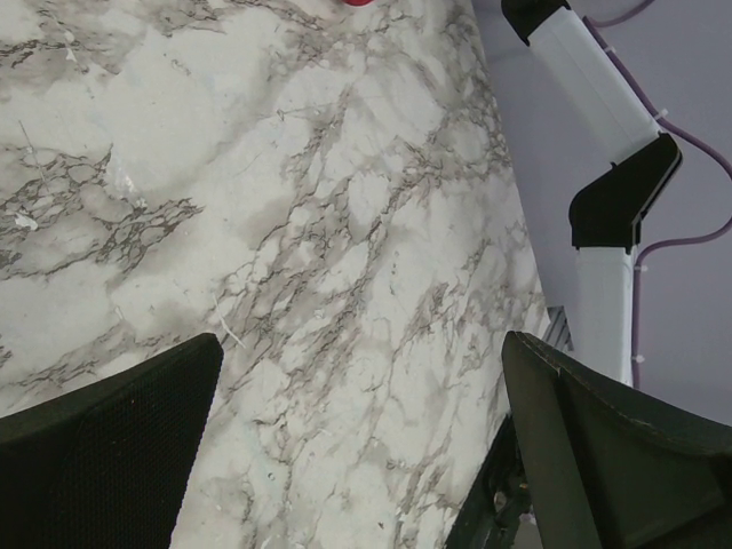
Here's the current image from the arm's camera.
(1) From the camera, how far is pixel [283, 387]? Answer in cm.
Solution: 33.1 cm.
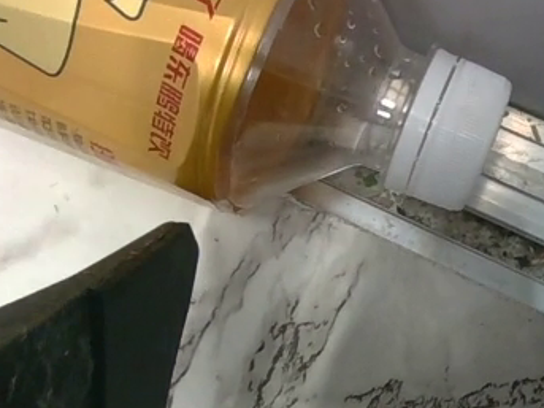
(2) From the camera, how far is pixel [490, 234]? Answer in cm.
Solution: 17.5 cm.
